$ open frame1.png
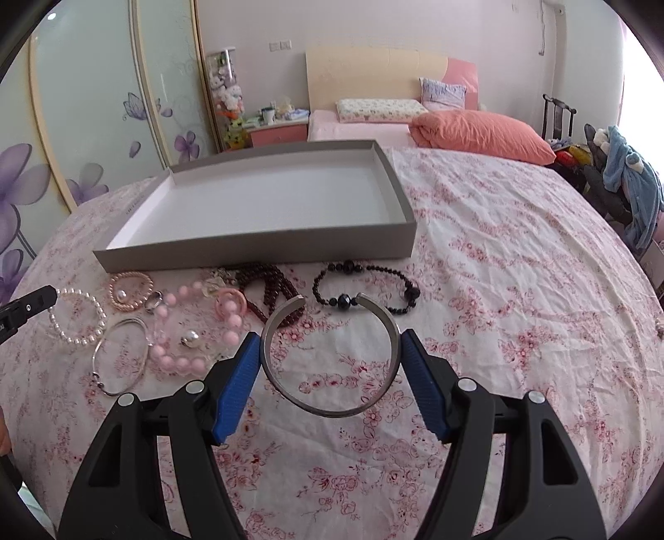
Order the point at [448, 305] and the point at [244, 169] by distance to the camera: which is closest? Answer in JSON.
{"value": "point at [448, 305]"}
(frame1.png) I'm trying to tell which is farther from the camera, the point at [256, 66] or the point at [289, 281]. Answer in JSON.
{"value": "point at [256, 66]"}
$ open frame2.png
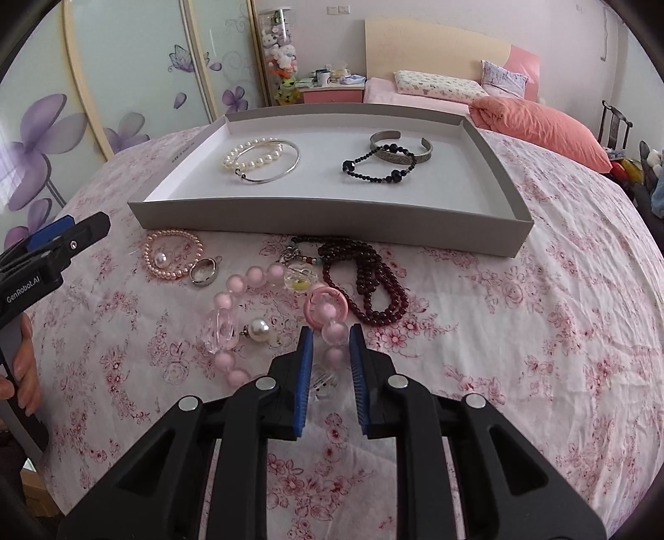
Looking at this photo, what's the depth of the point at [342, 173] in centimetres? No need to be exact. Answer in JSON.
{"value_cm": 22}
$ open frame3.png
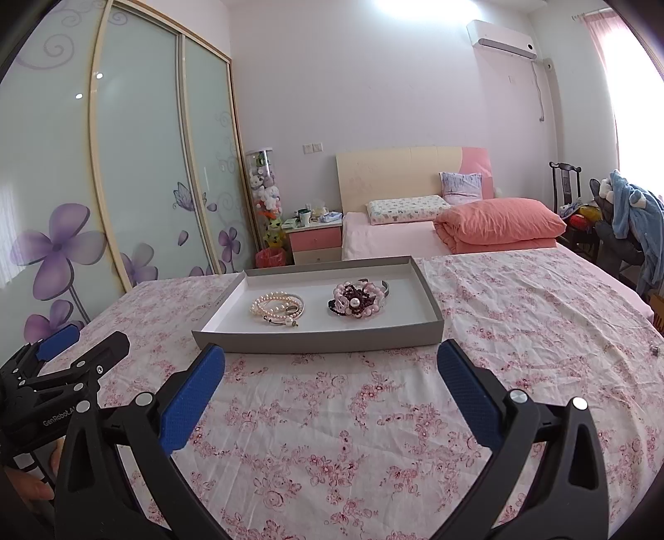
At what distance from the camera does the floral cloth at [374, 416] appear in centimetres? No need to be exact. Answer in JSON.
{"value_cm": 21}
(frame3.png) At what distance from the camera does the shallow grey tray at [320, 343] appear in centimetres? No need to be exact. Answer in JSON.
{"value_cm": 29}
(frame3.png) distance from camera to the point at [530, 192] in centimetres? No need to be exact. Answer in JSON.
{"value_cm": 208}
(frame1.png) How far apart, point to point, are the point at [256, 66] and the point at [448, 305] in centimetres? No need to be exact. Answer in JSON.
{"value_cm": 231}
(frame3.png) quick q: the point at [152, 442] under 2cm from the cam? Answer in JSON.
{"value": false}
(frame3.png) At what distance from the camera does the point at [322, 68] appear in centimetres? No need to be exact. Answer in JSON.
{"value_cm": 182}
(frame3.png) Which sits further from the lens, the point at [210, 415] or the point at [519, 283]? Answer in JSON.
{"value": "point at [519, 283]"}
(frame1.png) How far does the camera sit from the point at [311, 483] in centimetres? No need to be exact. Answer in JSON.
{"value_cm": 9}
